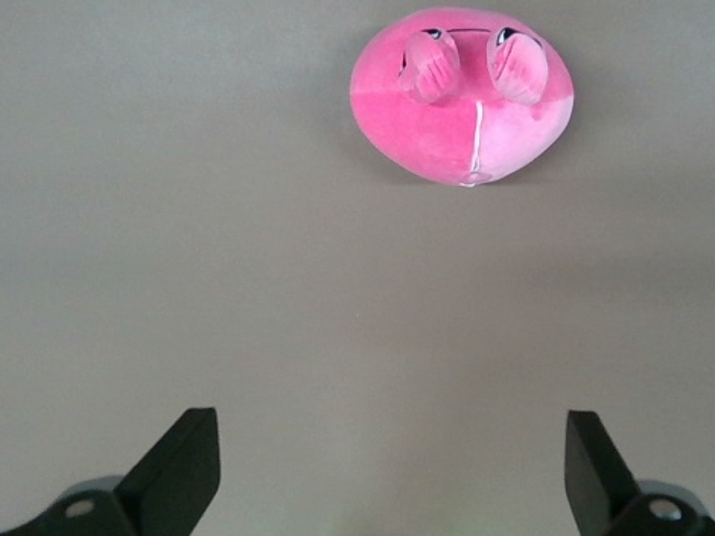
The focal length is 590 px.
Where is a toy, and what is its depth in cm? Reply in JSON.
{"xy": [460, 93], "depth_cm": 44.2}
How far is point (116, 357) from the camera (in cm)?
65.7
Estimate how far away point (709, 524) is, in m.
0.106
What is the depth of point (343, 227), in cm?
61.6
